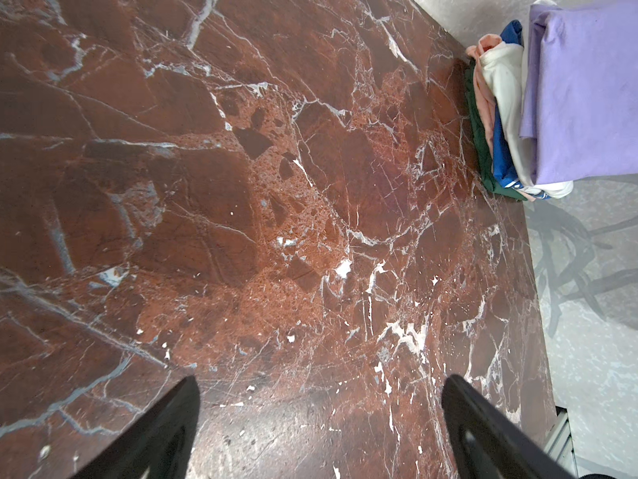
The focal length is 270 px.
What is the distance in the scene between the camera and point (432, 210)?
0.361m

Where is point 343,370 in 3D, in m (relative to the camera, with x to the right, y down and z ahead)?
(0.021, 0.108, 0.237)

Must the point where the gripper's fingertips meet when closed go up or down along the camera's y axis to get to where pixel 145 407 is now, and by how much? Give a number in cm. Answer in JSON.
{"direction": "down", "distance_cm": 3.8}

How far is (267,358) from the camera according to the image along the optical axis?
0.198 m

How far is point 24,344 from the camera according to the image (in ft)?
0.421

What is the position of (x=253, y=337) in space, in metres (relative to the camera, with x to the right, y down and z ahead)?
(-0.047, 0.066, 0.194)

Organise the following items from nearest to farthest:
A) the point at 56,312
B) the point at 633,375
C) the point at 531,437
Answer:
1. the point at 56,312
2. the point at 531,437
3. the point at 633,375

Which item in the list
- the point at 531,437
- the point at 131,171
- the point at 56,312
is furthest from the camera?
the point at 531,437

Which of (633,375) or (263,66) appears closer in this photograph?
(263,66)

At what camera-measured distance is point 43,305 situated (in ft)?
0.438

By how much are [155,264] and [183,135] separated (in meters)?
0.082

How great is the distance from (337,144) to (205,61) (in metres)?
0.129

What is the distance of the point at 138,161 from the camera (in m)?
0.165

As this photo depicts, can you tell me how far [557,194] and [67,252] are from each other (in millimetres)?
657

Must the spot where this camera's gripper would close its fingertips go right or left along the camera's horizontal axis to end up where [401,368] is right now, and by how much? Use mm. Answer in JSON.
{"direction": "right", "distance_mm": 87}

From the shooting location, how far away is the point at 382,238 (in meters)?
0.292

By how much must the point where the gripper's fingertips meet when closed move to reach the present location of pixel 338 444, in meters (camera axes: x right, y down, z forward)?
(0.016, 0.110, 0.131)

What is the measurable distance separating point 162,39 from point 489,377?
1.747ft

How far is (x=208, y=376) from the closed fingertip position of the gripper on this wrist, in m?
0.110

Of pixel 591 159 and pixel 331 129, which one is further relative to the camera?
pixel 591 159

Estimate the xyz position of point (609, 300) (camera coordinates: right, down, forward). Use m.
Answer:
(0.595, 0.116, 0.540)

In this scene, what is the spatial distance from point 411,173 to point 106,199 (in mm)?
311

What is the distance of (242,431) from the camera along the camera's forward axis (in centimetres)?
18.1

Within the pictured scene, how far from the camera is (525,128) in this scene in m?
0.366

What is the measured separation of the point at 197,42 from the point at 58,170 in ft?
0.408

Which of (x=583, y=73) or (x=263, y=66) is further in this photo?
(x=583, y=73)

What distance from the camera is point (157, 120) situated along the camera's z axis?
17.5 centimetres
